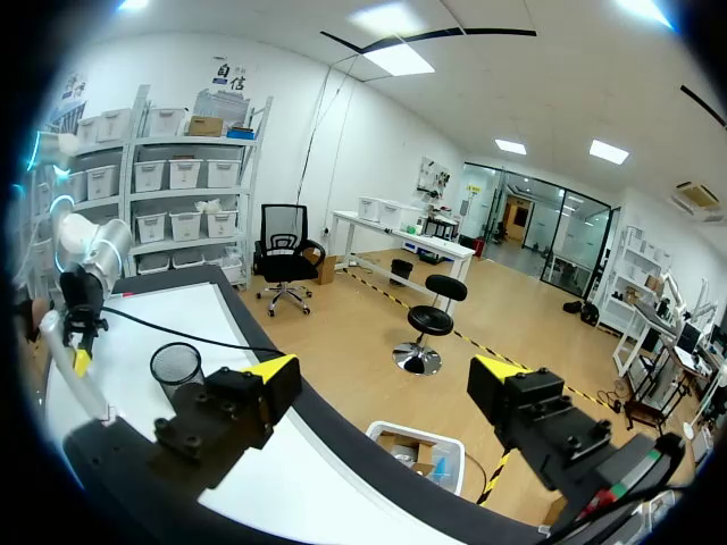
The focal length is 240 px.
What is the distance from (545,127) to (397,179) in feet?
8.745

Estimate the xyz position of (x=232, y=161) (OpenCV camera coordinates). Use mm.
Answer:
(-1175, -886, 1489)

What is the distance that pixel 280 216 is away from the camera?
1.887 metres

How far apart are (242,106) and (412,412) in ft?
9.593

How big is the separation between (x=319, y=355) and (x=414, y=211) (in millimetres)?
1589

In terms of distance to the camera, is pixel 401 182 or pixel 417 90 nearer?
pixel 417 90

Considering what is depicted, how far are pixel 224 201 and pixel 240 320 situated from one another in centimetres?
194.7

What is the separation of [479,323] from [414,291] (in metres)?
0.894

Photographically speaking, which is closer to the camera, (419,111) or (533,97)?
(533,97)

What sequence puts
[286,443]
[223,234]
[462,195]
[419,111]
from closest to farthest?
[286,443], [223,234], [419,111], [462,195]

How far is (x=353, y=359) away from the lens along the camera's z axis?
1.570m

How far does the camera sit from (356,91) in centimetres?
252.9

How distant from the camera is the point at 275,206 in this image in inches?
71.98

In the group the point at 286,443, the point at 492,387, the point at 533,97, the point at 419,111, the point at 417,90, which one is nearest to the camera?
the point at 492,387

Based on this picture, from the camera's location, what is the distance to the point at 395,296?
2634 millimetres

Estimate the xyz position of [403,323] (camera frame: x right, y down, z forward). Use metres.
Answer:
(0.219, 0.457, 2.153)

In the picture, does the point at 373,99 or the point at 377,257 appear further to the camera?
the point at 377,257

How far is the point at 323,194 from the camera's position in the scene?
281.7 centimetres

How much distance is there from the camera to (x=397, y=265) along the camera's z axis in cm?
282.9

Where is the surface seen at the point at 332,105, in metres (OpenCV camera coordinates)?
(-0.589, -2.078, 2.385)

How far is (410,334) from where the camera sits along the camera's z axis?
6.557ft

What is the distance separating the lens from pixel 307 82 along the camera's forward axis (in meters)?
2.001

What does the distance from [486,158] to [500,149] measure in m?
0.863
